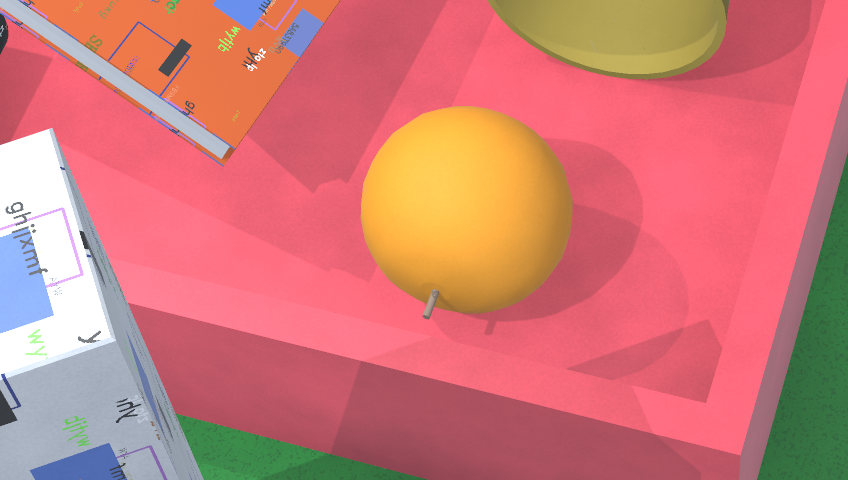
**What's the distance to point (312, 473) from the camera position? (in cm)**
71.2

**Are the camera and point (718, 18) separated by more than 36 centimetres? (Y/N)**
Y

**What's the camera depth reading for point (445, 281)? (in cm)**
69.3

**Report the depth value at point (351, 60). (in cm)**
79.9

